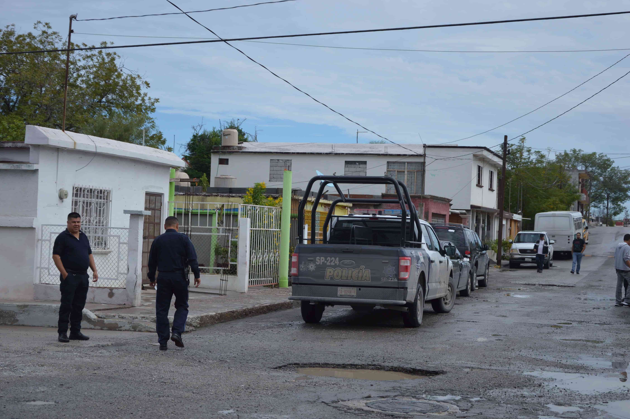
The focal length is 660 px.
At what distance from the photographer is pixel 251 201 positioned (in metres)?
18.6

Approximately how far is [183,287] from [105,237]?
19.7ft

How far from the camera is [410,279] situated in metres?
10.7

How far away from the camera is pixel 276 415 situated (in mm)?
5363

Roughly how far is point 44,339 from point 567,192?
66.3 m

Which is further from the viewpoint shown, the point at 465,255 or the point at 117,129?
the point at 117,129

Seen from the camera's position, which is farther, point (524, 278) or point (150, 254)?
point (524, 278)

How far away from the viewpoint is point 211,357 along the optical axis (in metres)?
7.97

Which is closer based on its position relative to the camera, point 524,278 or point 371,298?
point 371,298

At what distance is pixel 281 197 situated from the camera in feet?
65.3

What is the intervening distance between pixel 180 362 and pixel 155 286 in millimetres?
7681

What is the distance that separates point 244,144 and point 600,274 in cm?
2284

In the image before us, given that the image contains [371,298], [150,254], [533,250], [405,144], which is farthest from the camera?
[405,144]

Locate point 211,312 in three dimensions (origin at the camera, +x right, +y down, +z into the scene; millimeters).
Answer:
(-1834, 1817, 11648)

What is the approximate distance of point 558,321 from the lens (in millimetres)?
12539

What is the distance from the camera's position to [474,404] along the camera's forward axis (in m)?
5.92

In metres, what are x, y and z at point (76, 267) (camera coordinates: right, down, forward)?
(-3.27, 0.79, 9.01)

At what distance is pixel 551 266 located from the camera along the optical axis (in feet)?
115

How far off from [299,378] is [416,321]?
180 inches

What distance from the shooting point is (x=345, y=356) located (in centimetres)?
827

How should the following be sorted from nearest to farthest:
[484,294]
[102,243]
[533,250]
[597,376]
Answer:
[597,376] < [102,243] < [484,294] < [533,250]

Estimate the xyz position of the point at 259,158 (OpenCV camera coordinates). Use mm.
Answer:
(-3424, -3147, 40656)

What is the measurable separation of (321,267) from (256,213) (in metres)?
5.91
